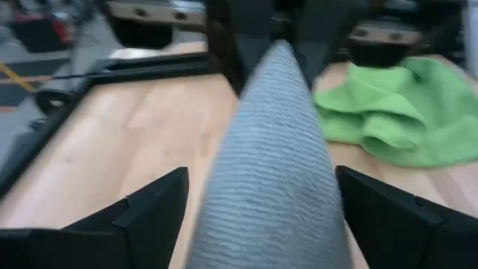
In the direction the gripper is pointing, how far off is the bright green microfiber towel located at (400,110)?
A: 0.08 m B: 0.21 m C: 0.13 m
Answer:
B
Where's the bright green microfiber towel relative to the claw, left or right?
A: right B: left
Answer:
A
distance gripper fingertips→the grey cloth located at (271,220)? A rough figure will do.
Answer:
0.03 m
